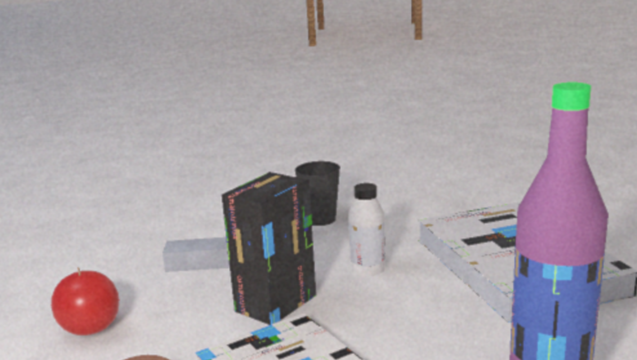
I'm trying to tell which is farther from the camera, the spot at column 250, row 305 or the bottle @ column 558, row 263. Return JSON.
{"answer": "spot at column 250, row 305"}
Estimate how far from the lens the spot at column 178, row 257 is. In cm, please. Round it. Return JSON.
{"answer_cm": 100}
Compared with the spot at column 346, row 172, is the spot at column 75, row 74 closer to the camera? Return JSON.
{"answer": false}
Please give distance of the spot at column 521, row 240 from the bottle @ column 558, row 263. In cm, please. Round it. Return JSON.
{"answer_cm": 4}
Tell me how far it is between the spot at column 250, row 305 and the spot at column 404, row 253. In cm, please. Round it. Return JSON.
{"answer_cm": 26}
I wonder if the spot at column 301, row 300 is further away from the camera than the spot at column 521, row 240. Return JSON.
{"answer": true}
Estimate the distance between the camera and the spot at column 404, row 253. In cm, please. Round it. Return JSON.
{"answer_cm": 103}
